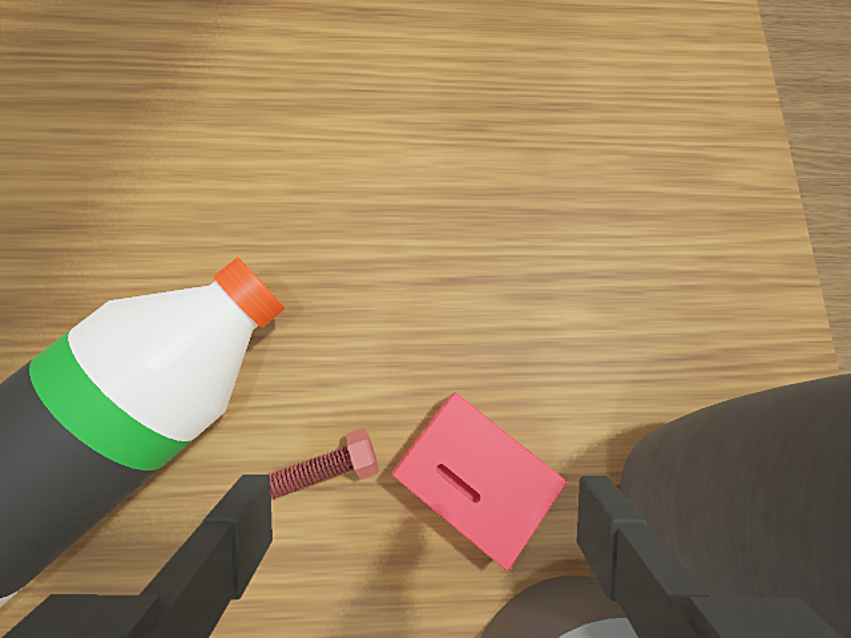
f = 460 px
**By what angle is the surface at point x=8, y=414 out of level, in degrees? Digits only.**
14

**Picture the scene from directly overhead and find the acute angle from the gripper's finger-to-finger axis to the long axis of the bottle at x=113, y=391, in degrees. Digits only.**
44

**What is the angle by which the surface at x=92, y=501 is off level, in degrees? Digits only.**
68

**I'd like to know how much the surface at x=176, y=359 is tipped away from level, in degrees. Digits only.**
40

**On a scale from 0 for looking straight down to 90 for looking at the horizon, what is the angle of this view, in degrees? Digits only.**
13

